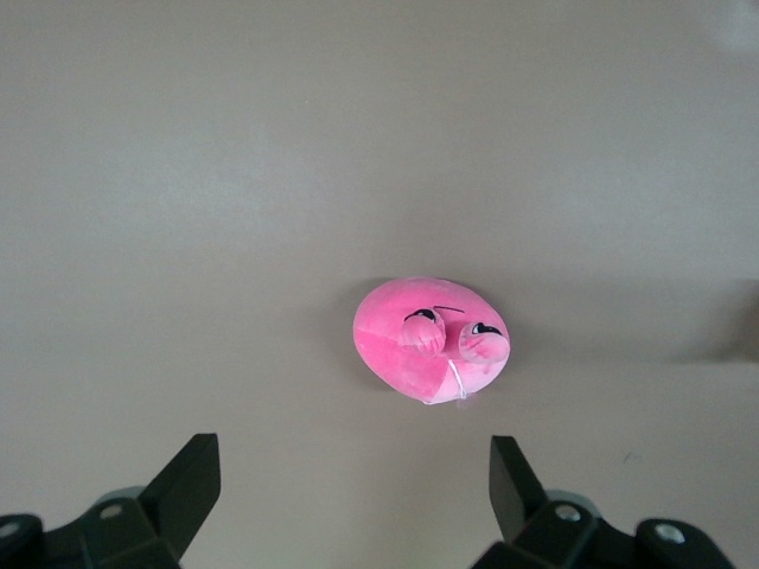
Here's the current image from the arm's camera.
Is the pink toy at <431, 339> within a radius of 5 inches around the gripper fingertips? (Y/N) N.
